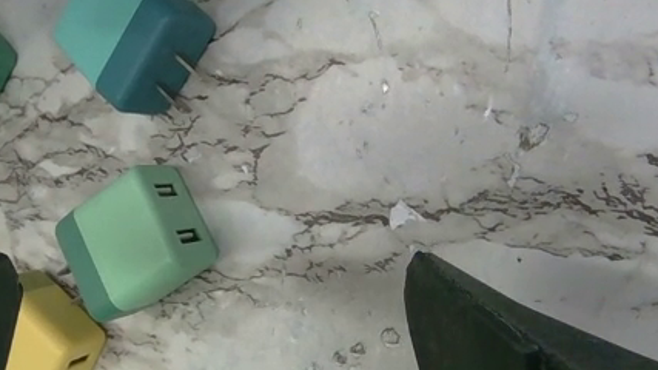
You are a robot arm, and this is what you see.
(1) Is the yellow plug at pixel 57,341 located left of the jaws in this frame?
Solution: yes
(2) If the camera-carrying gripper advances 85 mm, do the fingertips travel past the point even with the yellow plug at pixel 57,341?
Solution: yes
